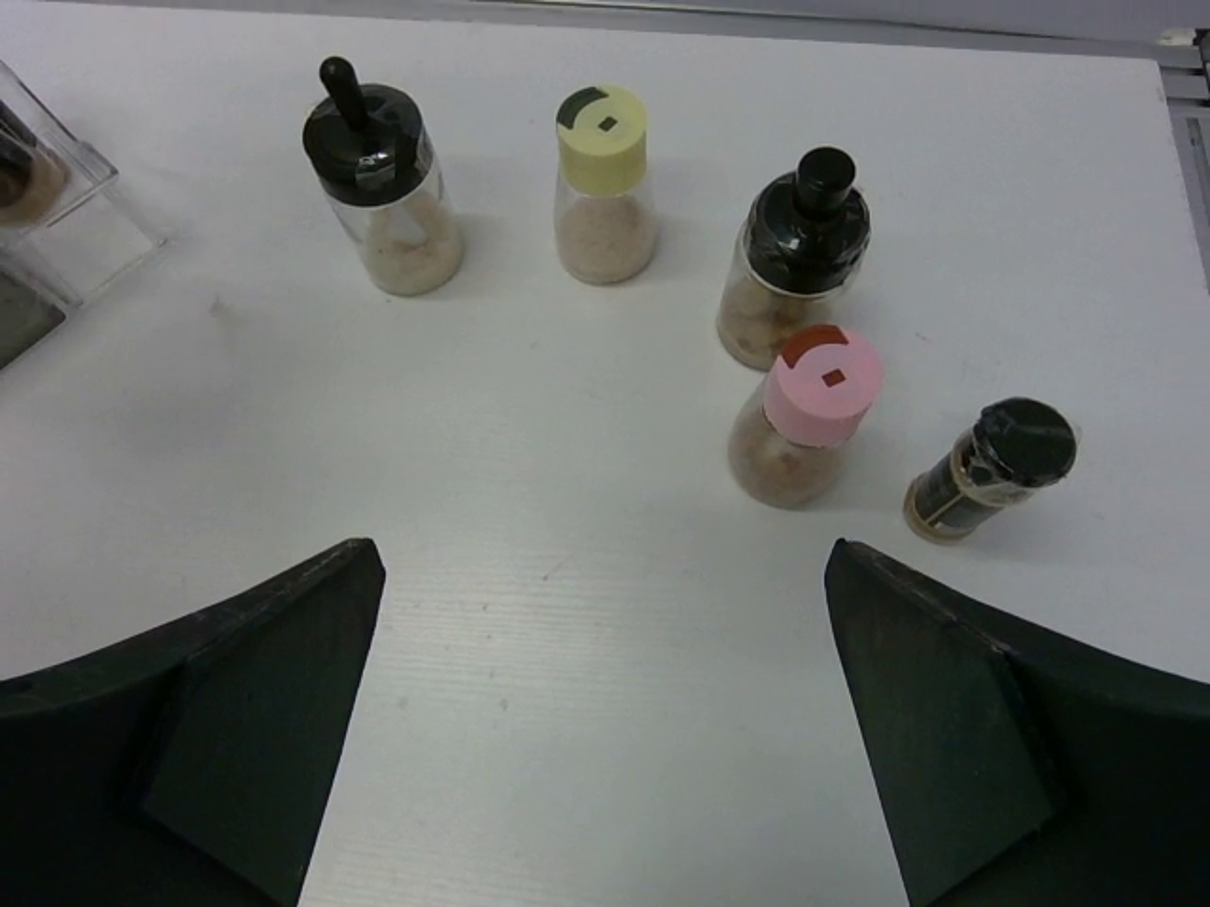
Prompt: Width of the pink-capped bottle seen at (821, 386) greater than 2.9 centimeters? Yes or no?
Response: yes

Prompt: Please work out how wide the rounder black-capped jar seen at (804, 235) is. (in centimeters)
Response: around 5.8 centimeters

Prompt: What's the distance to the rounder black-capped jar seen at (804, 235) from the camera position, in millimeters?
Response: around 341 millimeters

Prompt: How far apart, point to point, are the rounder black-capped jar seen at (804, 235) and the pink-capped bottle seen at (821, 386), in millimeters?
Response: around 75 millimeters

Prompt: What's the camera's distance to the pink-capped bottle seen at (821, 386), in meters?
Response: around 0.319 meters

